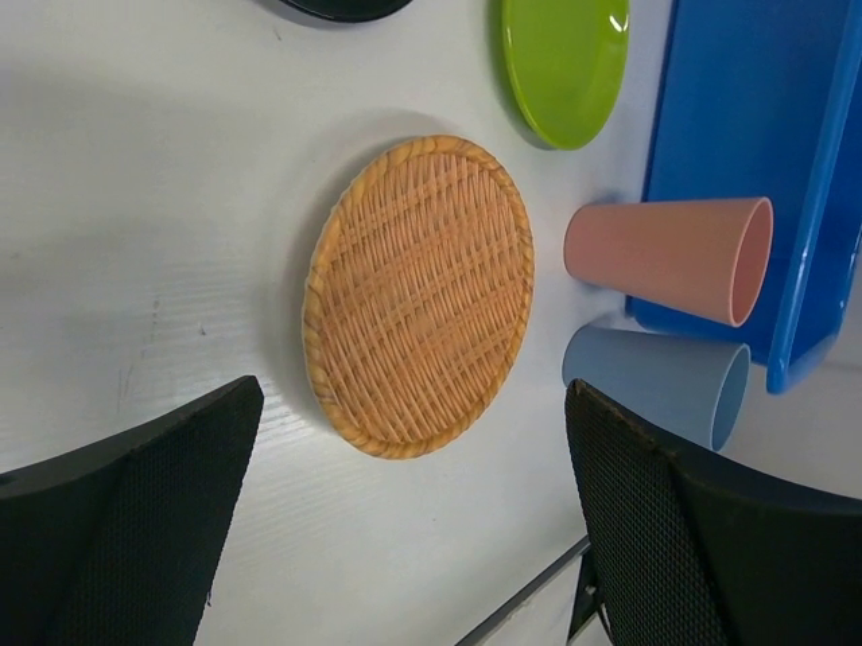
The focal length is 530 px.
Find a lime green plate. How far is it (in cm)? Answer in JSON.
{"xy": [563, 46], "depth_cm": 34.9}
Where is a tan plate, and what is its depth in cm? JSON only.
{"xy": [420, 288], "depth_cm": 29.4}
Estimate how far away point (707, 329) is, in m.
0.459
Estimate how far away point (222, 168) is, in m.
0.210
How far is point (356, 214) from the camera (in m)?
0.239
